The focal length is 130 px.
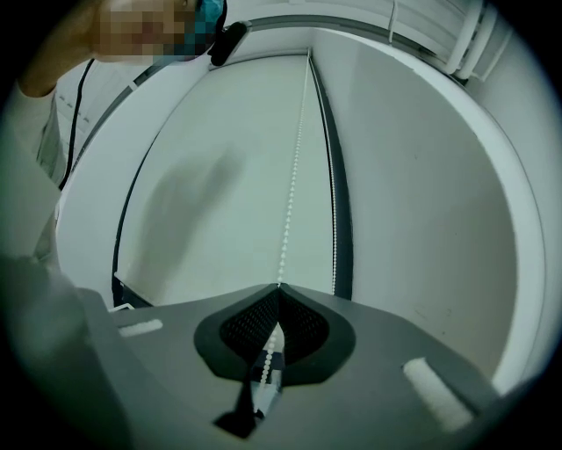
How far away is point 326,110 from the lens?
0.33 meters

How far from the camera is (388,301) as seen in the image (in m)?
0.11

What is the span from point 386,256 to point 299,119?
383mm

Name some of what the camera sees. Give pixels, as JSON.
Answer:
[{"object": "blind", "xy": [294, 175]}]

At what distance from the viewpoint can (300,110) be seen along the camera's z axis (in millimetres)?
329

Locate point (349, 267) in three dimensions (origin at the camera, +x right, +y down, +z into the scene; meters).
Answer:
(0.121, 0.081, 0.219)

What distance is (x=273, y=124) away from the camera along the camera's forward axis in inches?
12.11

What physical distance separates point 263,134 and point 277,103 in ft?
0.56

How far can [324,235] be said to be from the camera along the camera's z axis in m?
0.24

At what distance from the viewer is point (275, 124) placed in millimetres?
308

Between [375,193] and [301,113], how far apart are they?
33.1cm

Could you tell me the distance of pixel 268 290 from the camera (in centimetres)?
9.5

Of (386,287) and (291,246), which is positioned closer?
(386,287)

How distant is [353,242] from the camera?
0.23m

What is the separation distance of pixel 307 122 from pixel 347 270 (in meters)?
0.38

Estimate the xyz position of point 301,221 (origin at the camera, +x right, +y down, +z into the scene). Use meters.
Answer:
(0.036, -0.002, 0.241)

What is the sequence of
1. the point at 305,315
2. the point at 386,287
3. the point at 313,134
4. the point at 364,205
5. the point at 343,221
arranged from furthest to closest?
the point at 313,134, the point at 343,221, the point at 364,205, the point at 386,287, the point at 305,315

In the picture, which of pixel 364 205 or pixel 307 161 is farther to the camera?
pixel 307 161
